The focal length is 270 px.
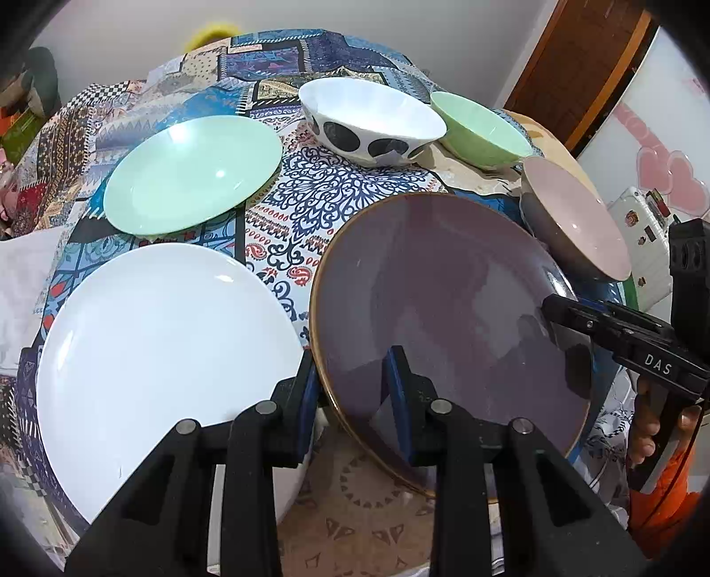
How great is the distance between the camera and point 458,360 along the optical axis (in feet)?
0.446

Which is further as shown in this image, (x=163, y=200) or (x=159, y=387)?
(x=163, y=200)

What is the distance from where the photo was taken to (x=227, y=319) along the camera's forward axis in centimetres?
13.4

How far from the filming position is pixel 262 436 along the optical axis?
0.066 meters

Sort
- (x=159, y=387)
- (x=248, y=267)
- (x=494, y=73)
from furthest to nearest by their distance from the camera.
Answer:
(x=494, y=73), (x=248, y=267), (x=159, y=387)

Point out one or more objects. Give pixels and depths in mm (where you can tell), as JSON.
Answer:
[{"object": "mint plate", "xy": [191, 173], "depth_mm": 196}, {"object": "folded white cloth", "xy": [18, 275]}, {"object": "green bowl", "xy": [479, 129]}, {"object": "dark purple plate", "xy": [444, 302], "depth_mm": 151}, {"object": "patchwork cloth", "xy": [311, 191], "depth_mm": 190}, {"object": "brown door", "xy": [590, 67]}]

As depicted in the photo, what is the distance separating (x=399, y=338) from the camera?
0.132m

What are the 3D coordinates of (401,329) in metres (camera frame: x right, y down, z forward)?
(0.023, 0.021, 0.135)

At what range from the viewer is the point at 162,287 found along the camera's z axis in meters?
0.134

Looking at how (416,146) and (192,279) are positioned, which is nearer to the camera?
(192,279)

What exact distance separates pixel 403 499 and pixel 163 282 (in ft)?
0.578

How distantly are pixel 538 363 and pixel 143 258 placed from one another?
262 millimetres

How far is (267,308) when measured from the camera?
0.136 metres

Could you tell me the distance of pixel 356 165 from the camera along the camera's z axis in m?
0.211

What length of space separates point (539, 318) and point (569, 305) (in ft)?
0.085

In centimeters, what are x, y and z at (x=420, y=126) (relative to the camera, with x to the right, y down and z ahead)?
(6.3, -15.8, 23.1)

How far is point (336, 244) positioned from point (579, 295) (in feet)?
0.681

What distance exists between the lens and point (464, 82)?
4.660 ft
